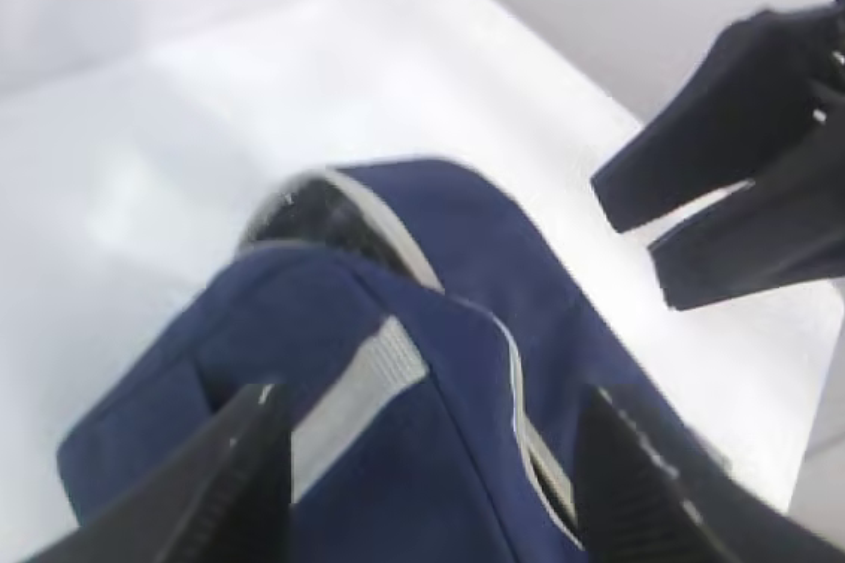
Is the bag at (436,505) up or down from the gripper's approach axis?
The gripper should go down.

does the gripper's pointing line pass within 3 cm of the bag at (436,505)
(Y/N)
N.

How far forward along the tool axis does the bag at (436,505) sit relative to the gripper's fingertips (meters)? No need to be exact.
0.07 m more.

